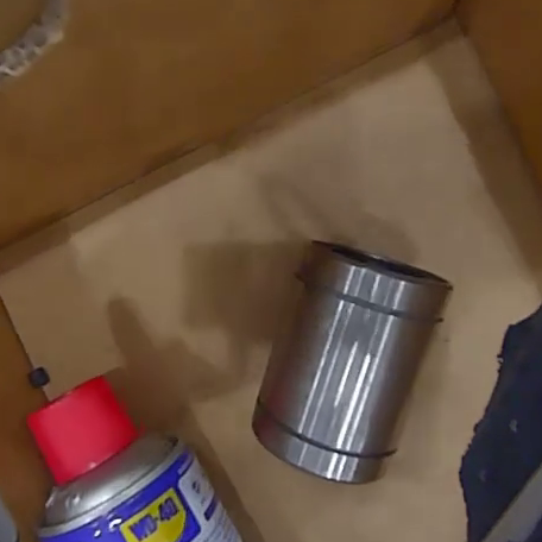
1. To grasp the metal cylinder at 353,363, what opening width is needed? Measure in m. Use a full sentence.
The metal cylinder at 353,363 is approximately 0.046 m in width.
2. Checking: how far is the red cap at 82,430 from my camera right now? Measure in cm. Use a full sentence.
The distance between the lens and the red cap at 82,430 is 20.6 cm.
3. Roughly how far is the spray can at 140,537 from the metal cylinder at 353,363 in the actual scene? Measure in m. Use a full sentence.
The 3D distance between the spray can at 140,537 and the metal cylinder at 353,363 comes to 0.089 m.
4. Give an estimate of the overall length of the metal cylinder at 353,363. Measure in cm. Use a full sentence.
The longest visible dimension of the metal cylinder at 353,363 is 7.1 cm.
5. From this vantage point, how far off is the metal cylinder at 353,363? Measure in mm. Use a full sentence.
The depth of the metal cylinder at 353,363 is 174 mm.
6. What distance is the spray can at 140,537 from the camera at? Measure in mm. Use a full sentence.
The range from the camera to the spray can at 140,537 is 185 mm.
